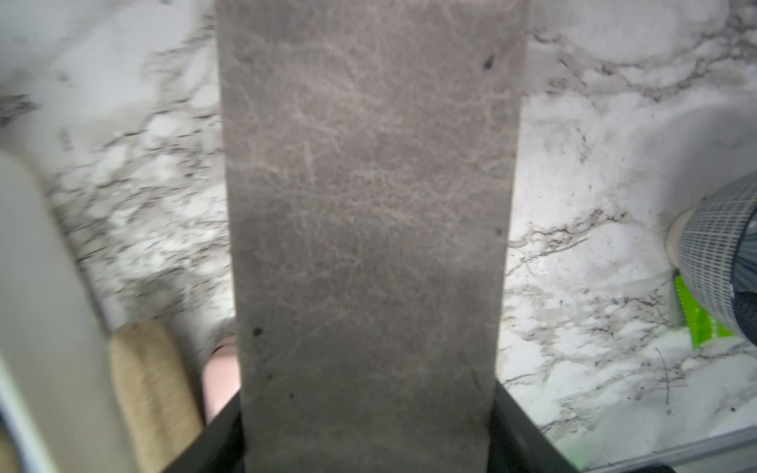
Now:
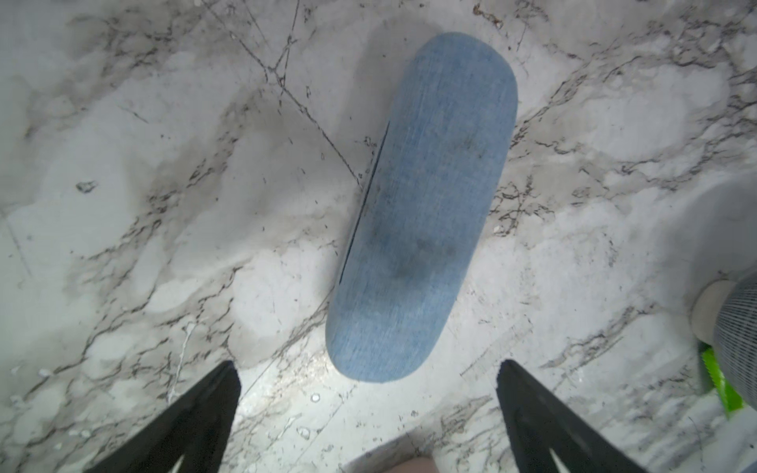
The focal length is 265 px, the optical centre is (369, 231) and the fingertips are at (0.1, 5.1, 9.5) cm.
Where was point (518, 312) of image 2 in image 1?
[481, 182]
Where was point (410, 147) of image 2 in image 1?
out of view
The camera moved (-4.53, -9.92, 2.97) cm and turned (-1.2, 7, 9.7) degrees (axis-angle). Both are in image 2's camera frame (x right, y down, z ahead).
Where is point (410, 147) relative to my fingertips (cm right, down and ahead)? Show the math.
Same point in image 1: out of view, so can't triangulate
Depth ≈ 10.8 cm
Right of the camera ≈ 1.7 cm
Down from the camera ≈ -3.2 cm
Offset = (right, down, depth) - fingertips = (1.7, -3.2, 10.8) - (0.1, 5.1, 9.5) = (1.6, -8.3, 1.3) cm
Would closing now pinch that exact spot? no
